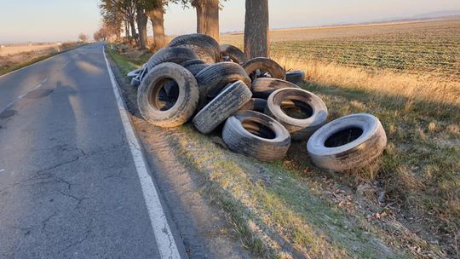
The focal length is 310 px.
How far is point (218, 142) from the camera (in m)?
5.527
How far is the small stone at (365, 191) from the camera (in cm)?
431.2
